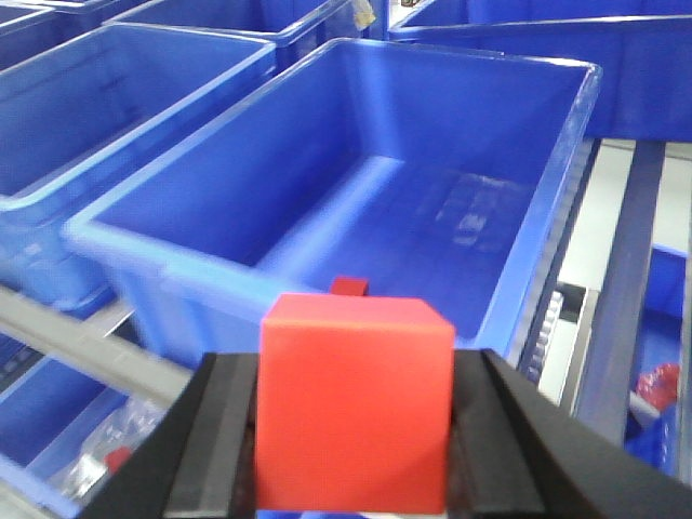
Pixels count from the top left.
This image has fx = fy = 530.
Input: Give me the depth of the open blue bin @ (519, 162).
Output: That's 699 millimetres.
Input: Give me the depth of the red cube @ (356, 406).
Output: That's 94 millimetres.
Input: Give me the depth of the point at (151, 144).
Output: That's 577 millimetres.
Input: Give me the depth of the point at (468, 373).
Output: That's 106 millimetres.
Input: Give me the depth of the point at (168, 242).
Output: That's 523 millimetres.
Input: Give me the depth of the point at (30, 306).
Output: That's 554 millimetres.
